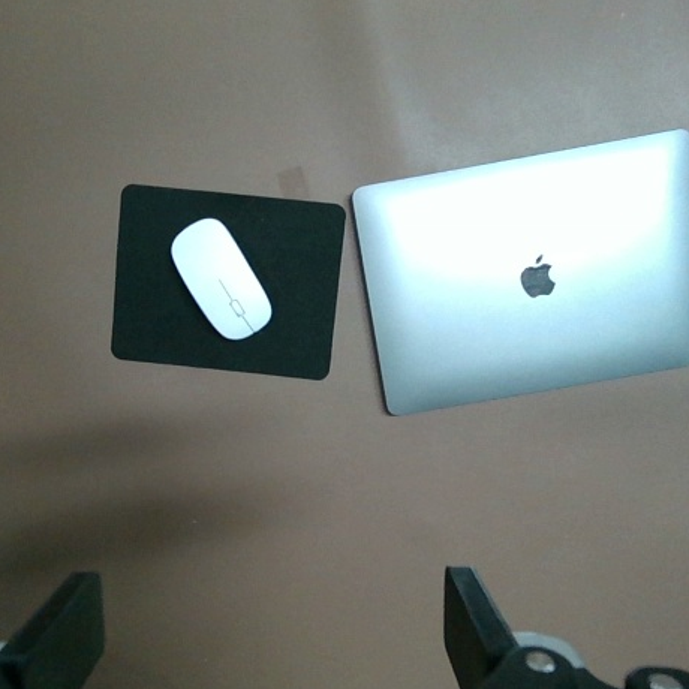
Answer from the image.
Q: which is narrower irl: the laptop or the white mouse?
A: white mouse
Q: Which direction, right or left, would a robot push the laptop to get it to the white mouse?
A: left
